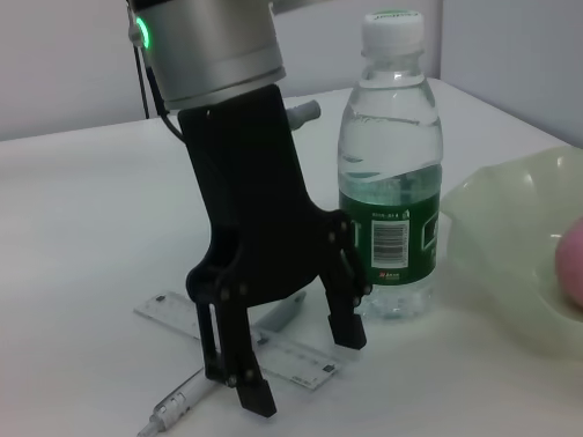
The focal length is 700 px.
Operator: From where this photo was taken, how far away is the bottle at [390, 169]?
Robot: The depth is 38.3 cm.
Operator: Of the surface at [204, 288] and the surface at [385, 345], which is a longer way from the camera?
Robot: Looks like the surface at [385, 345].
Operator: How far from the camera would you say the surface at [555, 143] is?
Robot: 66.4 cm or so.
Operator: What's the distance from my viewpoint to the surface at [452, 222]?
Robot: Depth: 42.9 cm.
